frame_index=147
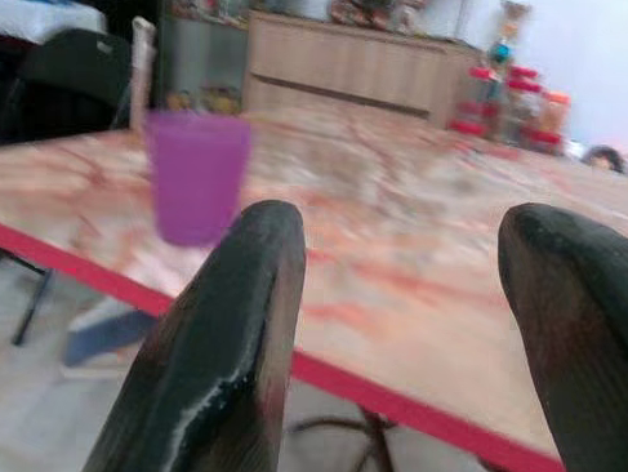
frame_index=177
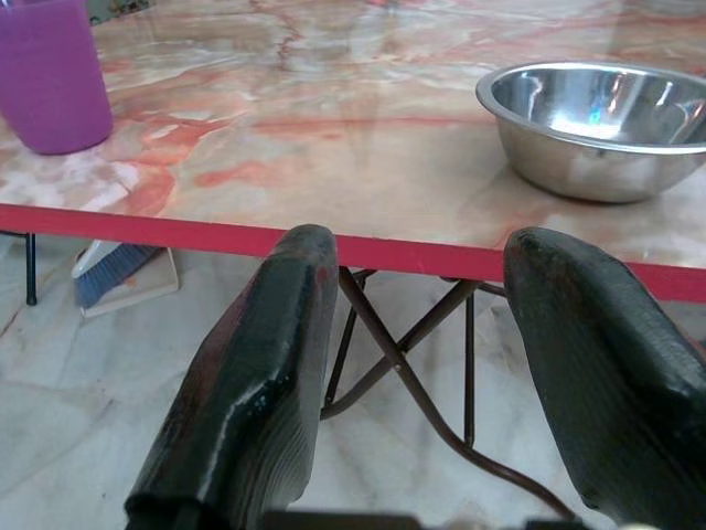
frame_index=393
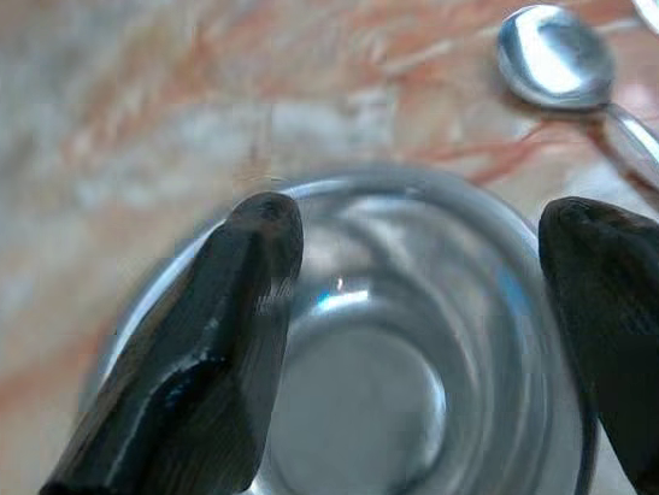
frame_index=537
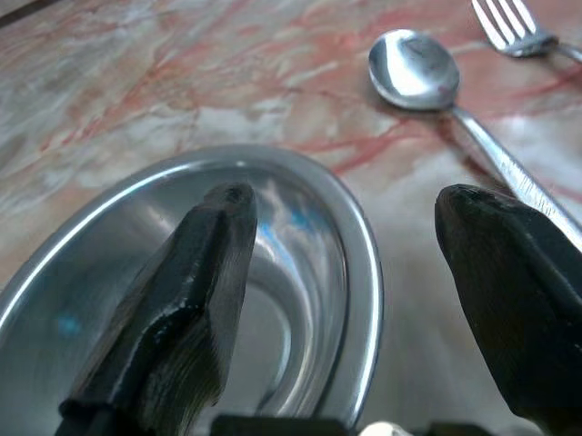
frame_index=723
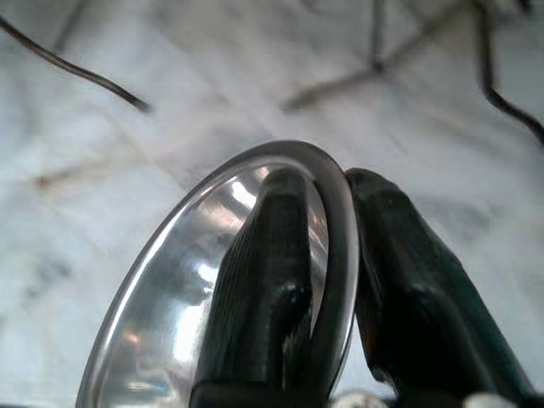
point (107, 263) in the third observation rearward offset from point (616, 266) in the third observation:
16.4 cm
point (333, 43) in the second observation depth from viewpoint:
49.0 cm
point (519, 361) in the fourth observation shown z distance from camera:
6.5 cm
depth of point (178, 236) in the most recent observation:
17.7 cm
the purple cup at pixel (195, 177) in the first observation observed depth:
33.6 cm
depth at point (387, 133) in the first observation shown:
90.7 cm
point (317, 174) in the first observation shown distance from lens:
58.7 cm
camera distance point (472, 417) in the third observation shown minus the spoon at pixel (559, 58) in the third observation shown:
-5.4 cm
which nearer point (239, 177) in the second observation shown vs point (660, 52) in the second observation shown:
point (239, 177) in the second observation shown
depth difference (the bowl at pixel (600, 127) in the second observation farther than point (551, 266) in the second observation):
17.4 cm
